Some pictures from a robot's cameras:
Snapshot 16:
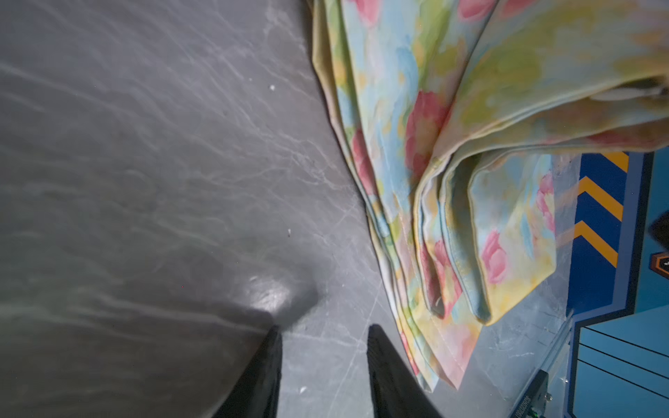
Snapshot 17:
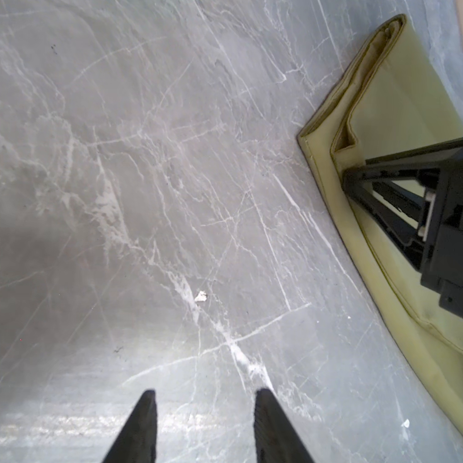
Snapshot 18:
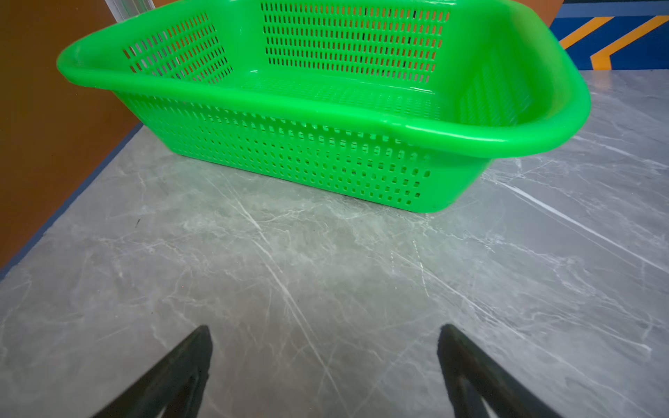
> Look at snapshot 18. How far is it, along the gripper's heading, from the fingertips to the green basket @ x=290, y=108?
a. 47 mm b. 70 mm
b. 70 mm
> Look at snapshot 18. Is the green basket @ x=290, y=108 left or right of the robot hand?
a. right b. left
b. left
